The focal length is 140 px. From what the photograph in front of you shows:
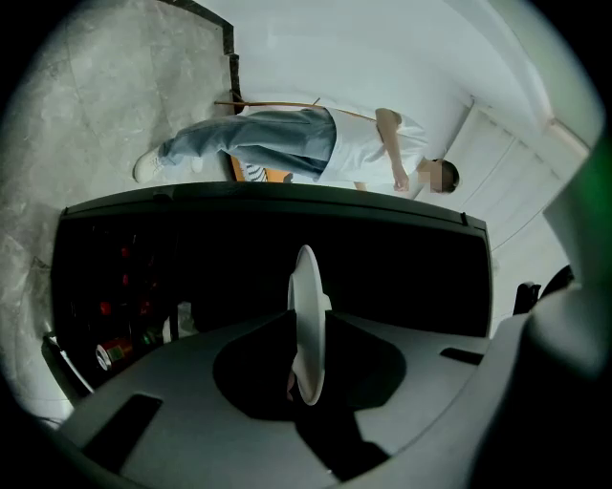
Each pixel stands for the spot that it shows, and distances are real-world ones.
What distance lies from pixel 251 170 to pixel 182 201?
1.120 m

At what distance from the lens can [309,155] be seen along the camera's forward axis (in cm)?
39.4

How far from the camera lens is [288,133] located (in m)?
0.345

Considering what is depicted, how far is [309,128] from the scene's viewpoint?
349mm

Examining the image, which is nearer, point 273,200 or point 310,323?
point 310,323

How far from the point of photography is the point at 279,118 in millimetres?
332

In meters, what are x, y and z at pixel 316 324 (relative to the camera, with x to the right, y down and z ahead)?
(0.007, 0.054, 0.087)

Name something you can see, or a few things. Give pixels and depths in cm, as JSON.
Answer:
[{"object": "person", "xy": [286, 143], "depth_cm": 36.2}]

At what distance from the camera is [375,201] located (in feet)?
0.437

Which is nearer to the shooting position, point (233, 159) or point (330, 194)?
point (330, 194)

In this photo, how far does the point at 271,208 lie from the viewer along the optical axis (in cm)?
12.1

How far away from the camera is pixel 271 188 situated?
123 millimetres

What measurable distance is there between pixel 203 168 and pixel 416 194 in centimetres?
287.0

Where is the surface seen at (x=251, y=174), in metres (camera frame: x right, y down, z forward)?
(-0.437, -0.547, 1.074)

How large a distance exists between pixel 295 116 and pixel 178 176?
0.755m

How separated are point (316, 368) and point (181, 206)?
178 mm

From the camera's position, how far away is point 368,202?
132 millimetres

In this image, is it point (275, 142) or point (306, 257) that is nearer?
point (306, 257)
